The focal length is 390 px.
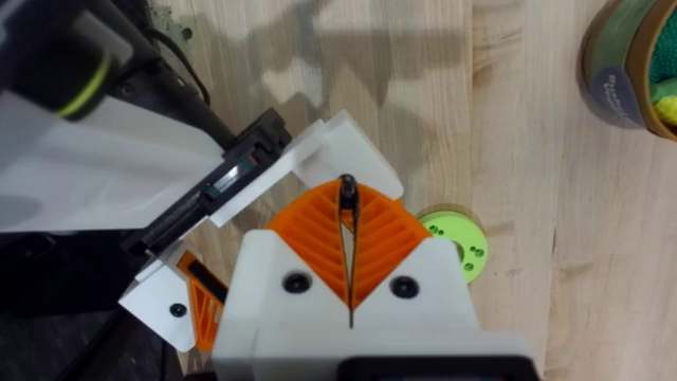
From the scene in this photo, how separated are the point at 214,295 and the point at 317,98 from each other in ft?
0.701

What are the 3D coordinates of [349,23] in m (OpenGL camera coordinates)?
(0.006, 0.149, -0.356)

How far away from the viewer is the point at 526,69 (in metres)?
0.370

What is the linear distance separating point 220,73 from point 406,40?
17.9 cm

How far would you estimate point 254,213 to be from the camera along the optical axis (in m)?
0.417

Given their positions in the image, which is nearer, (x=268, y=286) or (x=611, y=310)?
(x=268, y=286)

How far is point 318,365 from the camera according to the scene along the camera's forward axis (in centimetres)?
9.4

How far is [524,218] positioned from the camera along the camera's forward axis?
421mm

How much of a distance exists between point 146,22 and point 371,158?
27.6 centimetres

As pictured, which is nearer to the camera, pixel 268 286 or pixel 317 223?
pixel 268 286

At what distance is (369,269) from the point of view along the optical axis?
0.127m

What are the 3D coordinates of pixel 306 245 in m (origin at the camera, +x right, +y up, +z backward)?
(-0.013, -0.022, -0.139)

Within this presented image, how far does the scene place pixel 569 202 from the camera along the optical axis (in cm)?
41.5

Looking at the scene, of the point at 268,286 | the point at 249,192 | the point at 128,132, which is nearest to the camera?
the point at 268,286

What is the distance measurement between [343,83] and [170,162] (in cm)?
23.6

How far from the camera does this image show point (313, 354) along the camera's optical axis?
9.4 cm

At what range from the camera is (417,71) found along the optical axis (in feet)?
1.215
